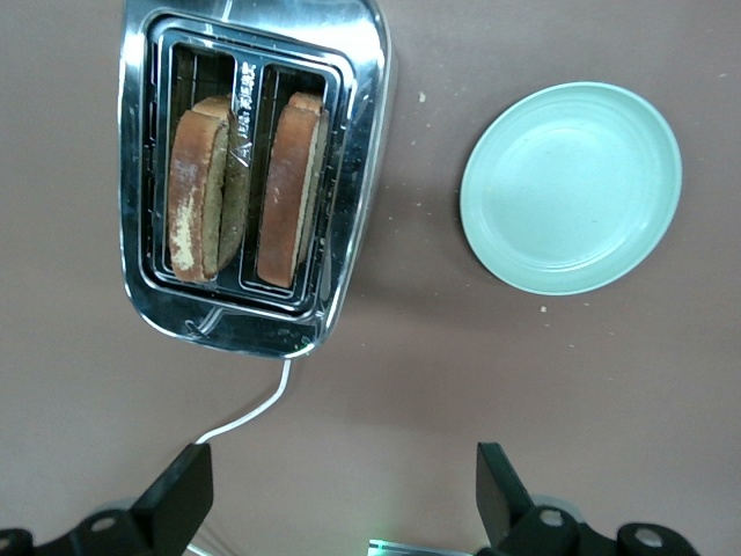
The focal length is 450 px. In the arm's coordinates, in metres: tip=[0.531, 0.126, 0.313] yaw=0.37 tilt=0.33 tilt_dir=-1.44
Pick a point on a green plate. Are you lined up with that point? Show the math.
Green plate: at (570, 187)
Spot straight below the gripper: (388, 218)
Offset right in the image ≈ 0.176 m
Offset up in the image ≈ 0.034 m
Image right, in the arm's axes = (cos(yaw), sin(yaw)) = (cos(0.37), sin(0.37)) = (0.932, 0.362)
Image up, in the arm's axes = (-sin(yaw), cos(yaw)) = (-0.362, 0.932)
Move = offset right × image right + offset up × image up = 0.176 × (0.932, 0.362) + 0.034 × (-0.362, 0.932) = (0.152, 0.095) m
New position = tip + move = (0.531, 0.126) + (0.152, 0.095) = (0.683, 0.221) m
Length of the move = √(0.152² + 0.095²) = 0.179 m
Lined up (within 0.02 m)? 0.179 ≥ 0.02, so no
